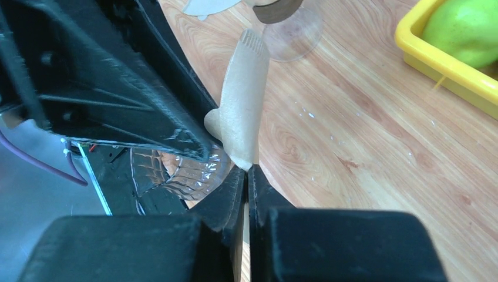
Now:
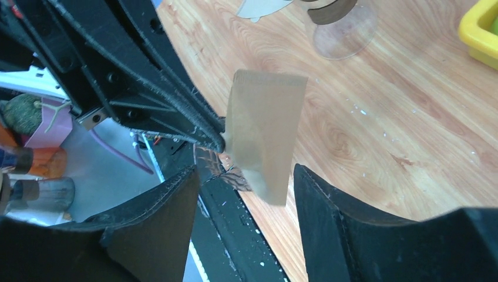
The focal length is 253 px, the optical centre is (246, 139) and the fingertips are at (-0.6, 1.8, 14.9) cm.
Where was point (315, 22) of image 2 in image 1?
[261, 20]
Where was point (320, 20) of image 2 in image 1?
[266, 18]
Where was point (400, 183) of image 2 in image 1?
[347, 185]
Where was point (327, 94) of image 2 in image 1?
[276, 97]
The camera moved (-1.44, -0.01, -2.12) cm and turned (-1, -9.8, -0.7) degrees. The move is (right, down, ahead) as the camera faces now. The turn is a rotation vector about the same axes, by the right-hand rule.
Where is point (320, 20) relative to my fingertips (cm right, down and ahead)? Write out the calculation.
In image 1: (266, 18)
Lens distortion: small, but the parallax is too slight for a reliable depth
Depth by eye ≈ 27.7 cm
Right of the camera ≈ 8.2 cm
Down from the camera ≈ -13.2 cm
Offset = (right, down, depth) - fingertips = (8.2, -13.2, 27.7) - (-0.6, 1.8, 14.9) = (8.8, -15.0, 12.8) cm
Would closing now pinch that exact spot? no
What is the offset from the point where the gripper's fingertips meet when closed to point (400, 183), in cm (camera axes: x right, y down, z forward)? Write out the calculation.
In image 1: (347, 185)
Lens distortion: small
Corrected for the turn = (347, 185) rotated by (1, 9.8, 0.7) degrees = (400, 186)
Parallax in y = 186 - 183 = 3 px, too small to triangulate
Depth by eye ≈ 28.5 cm
Right of the camera ≈ 17.6 cm
Down from the camera ≈ 5.0 cm
Offset = (right, down, depth) - fingertips = (17.6, 5.0, 28.5) - (-0.6, 1.8, 14.9) = (18.2, 3.2, 13.6) cm
Would closing now pinch that exact spot? no
